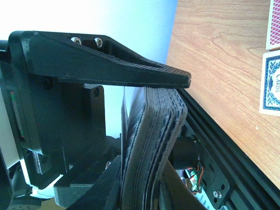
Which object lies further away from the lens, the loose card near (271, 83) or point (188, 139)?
Point (188, 139).
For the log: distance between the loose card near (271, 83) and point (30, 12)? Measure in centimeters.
52.4 centimeters.
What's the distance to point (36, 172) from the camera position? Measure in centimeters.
11.9 centimeters.
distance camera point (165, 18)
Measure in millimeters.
487 millimeters.
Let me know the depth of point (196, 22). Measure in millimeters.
345 millimeters.
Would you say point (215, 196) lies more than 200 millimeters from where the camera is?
Yep.
